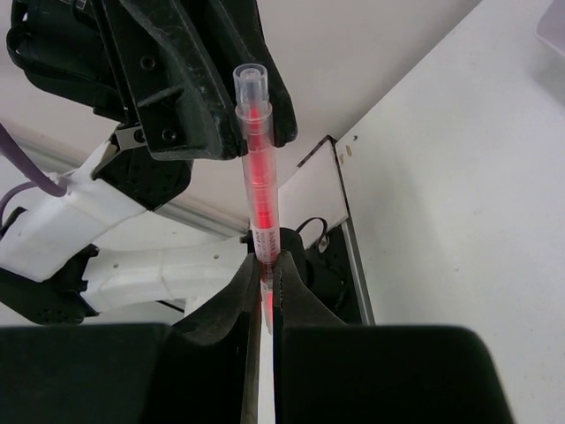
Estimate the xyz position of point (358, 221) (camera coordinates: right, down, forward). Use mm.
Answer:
(109, 10, 508)

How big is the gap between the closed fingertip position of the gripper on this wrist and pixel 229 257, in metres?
0.258

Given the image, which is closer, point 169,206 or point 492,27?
point 492,27

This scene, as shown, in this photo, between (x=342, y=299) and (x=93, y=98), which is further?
(x=342, y=299)

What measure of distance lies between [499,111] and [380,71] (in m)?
0.233

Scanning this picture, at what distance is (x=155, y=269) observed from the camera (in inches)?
15.46

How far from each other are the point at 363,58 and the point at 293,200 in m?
0.279

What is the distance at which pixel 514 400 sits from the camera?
27.3 centimetres

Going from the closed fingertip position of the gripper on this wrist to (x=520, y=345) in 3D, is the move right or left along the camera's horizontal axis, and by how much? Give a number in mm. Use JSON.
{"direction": "right", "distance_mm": 199}

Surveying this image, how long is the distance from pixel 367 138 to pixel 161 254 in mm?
362

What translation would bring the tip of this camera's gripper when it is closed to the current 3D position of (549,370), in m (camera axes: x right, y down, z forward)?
(0.207, 0.099, 0.113)

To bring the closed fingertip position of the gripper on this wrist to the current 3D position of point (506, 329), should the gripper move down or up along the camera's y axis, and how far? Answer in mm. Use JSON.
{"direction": "down", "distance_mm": 79}

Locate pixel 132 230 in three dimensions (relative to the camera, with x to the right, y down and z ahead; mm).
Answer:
(-345, 38, 792)

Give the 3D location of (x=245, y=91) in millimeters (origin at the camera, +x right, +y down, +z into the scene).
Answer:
(-9, -30, 84)

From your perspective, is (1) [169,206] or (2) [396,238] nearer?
(2) [396,238]

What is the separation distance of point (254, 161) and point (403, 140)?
43.9 cm

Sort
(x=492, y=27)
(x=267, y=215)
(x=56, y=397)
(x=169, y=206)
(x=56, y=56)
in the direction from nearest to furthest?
(x=56, y=397)
(x=267, y=215)
(x=56, y=56)
(x=492, y=27)
(x=169, y=206)

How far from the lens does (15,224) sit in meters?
0.339

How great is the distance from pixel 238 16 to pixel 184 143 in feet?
0.176

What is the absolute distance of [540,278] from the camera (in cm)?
28.8

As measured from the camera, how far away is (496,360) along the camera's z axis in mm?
293

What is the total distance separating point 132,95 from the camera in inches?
5.60

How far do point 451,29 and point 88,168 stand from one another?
53.1cm

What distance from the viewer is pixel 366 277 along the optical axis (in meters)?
0.454

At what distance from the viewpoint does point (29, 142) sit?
0.595 meters

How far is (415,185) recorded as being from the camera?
442 mm

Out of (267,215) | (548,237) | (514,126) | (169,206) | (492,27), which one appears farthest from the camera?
(169,206)
